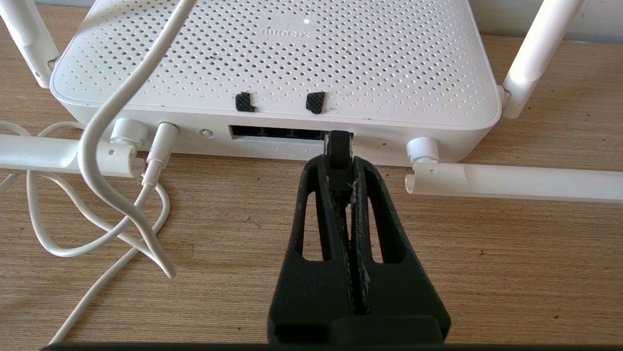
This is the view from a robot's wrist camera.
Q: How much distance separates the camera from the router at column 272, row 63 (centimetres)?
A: 16.2 cm.
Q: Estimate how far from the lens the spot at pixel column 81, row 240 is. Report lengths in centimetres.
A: 15.1 cm.
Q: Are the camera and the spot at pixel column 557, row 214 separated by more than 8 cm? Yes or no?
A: Yes.
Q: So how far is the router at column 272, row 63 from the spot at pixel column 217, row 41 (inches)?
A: 1.4 in.
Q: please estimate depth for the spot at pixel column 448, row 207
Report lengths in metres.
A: 0.167 m.
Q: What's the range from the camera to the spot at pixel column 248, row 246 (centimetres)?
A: 15.4 cm.
